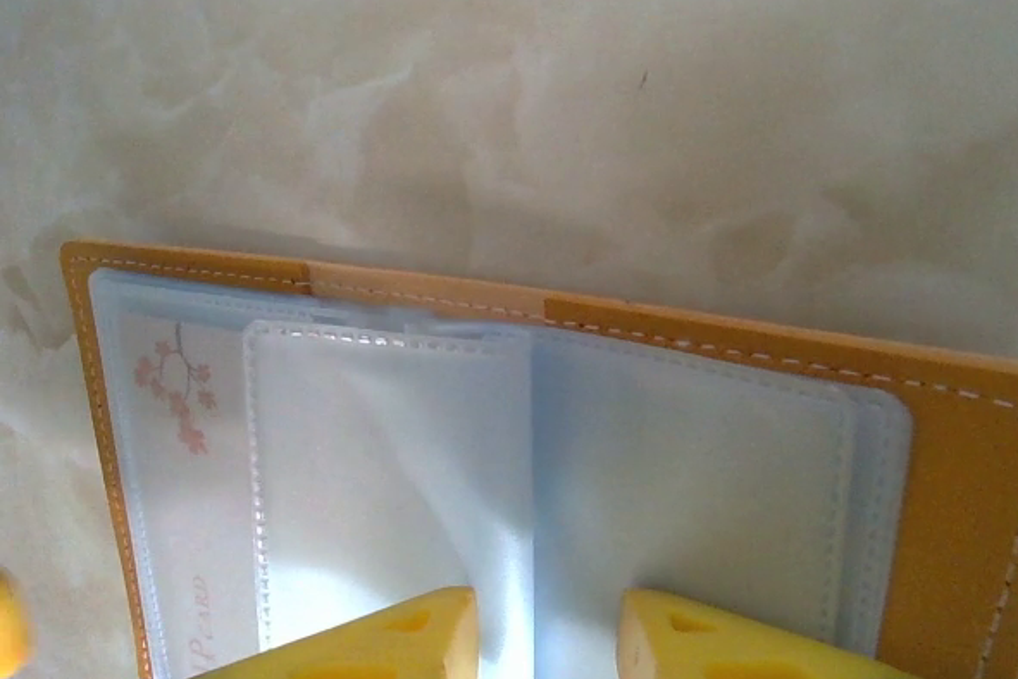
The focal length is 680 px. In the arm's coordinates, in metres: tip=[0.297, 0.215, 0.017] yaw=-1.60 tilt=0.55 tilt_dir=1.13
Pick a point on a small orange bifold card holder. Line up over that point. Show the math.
Small orange bifold card holder: at (564, 450)
Spot straight below the gripper: (561, 617)
Error right in the image ≈ 0.000 m
Error up in the image ≈ 0.025 m
Image right, in the arm's axes = (cos(yaw), sin(yaw)) = (cos(-1.60), sin(-1.60)) = (-0.029, -1.000)
Image up, in the arm's axes = (-sin(yaw), cos(yaw)) = (1.000, -0.029)
Move = error right · image right + error up · image up = 0.000 · (-0.029, -1.000) + 0.025 · (1.000, -0.029) = (0.025, -0.001) m
Goal = tip + move = (0.297, 0.215) + (0.025, -0.001) = (0.322, 0.214) m
Length of the move = √(0.025² + (-0.001)²) = 0.025 m
Lined up before the move (within 0.02 m)? 0.025 ≥ 0.02, so no
